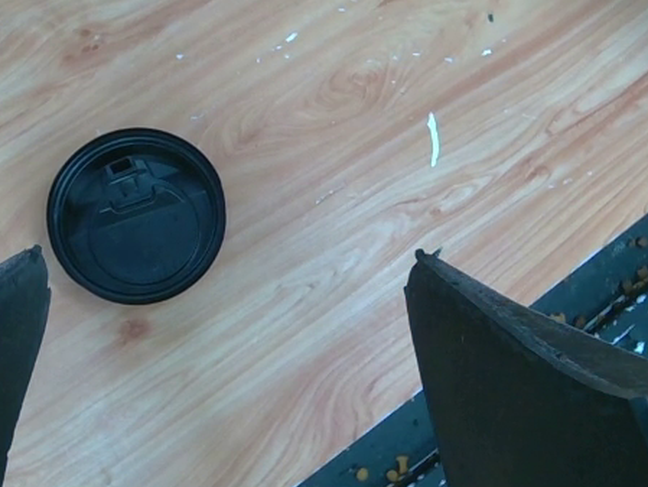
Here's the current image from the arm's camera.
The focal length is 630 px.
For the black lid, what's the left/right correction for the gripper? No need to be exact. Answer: About 2 in to the left, I think.
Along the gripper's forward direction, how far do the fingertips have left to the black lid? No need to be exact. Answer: Estimated 5 in.
